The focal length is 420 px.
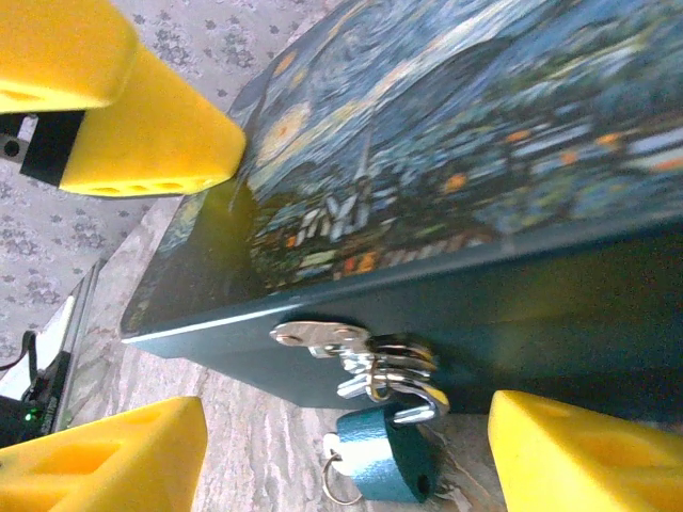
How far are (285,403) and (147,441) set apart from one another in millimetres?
108

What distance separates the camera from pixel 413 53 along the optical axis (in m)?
0.092

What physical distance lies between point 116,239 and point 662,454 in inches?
27.36

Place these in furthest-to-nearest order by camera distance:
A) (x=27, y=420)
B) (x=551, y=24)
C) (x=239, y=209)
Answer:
(x=27, y=420)
(x=239, y=209)
(x=551, y=24)

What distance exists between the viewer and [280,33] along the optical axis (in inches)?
23.36

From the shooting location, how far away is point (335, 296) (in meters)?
0.066

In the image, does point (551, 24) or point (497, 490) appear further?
point (497, 490)

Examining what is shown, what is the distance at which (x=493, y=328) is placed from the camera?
67mm

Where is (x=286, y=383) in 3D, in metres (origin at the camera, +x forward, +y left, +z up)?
(0.130, 0.018, -0.040)

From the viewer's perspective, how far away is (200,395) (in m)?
0.225

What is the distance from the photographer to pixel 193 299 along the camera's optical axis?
101 millimetres

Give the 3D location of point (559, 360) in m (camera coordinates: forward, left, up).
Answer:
(0.074, -0.039, -0.018)

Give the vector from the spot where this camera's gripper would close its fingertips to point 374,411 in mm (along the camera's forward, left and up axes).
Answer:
(18, -7, -6)

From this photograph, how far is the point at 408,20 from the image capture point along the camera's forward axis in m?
0.105

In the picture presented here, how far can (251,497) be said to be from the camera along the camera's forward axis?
15.9 cm

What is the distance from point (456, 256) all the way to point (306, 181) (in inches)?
1.95

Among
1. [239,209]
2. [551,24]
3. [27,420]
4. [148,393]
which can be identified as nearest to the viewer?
[551,24]

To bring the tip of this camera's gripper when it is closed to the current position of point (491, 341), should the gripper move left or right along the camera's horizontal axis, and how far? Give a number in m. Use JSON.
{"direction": "right", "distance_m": 0.025}

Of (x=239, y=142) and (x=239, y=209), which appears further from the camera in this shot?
(x=239, y=142)

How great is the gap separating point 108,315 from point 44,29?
43.0cm

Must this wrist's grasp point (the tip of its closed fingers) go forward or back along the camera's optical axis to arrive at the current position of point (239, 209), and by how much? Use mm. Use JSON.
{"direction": "forward", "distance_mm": 18}

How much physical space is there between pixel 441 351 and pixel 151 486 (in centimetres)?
5.7

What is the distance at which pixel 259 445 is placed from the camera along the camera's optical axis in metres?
0.171

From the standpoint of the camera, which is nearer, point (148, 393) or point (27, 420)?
point (148, 393)

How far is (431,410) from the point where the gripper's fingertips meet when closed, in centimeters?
2.1

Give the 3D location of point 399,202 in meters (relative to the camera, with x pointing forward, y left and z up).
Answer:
(0.067, -0.009, 0.009)
